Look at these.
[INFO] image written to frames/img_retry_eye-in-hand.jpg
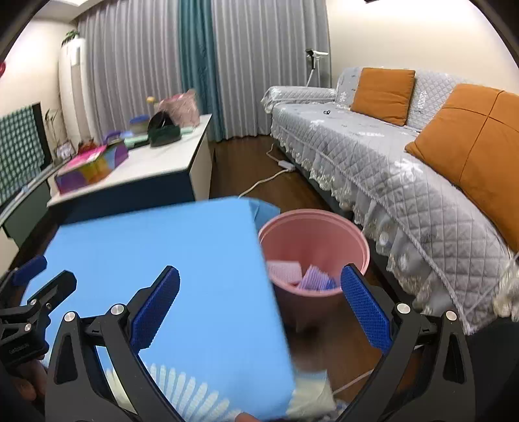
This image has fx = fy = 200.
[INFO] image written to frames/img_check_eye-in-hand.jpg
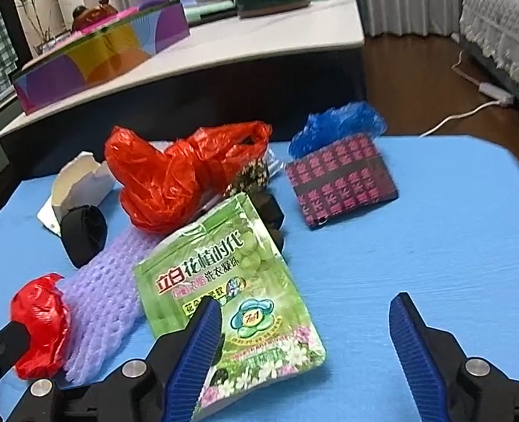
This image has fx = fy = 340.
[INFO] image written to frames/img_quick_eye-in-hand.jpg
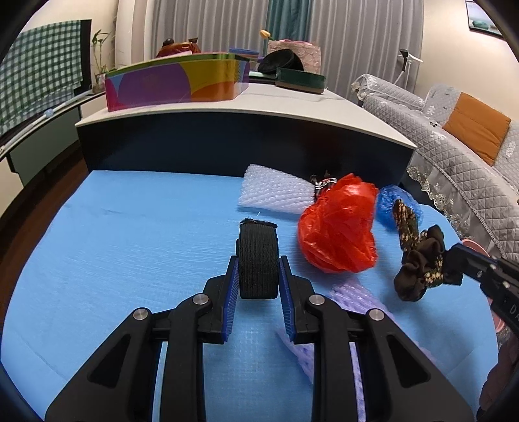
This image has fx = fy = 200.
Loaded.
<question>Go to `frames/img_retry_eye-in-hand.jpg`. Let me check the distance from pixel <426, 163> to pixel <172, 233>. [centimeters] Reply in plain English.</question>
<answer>Straight line: 68.2 centimetres.</answer>
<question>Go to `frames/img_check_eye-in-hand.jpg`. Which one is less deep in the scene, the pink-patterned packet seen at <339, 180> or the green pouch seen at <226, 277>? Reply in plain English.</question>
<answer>It looks like the green pouch is nearer.</answer>
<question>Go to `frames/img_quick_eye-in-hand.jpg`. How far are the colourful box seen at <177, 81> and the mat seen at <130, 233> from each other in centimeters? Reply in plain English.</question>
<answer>Roughly 21.7 centimetres.</answer>
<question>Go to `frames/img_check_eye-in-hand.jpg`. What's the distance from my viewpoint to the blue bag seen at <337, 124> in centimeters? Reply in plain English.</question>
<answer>About 25.2 centimetres.</answer>
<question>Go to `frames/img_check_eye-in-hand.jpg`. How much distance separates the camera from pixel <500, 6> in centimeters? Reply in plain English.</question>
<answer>77.3 centimetres.</answer>
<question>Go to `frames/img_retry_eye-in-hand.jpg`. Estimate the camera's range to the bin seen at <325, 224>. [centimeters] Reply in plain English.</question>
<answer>Close to 49.9 centimetres.</answer>
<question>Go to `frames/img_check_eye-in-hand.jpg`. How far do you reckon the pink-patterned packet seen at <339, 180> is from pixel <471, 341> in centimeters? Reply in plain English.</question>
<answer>Around 14.7 centimetres.</answer>
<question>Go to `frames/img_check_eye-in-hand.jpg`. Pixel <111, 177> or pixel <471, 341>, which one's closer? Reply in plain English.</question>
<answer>Pixel <471, 341> is closer to the camera.</answer>
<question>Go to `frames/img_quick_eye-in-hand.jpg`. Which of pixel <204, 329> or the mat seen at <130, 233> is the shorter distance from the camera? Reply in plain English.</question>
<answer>Pixel <204, 329> is closer.</answer>
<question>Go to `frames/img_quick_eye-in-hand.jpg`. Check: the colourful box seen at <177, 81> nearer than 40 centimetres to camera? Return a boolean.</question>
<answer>True</answer>
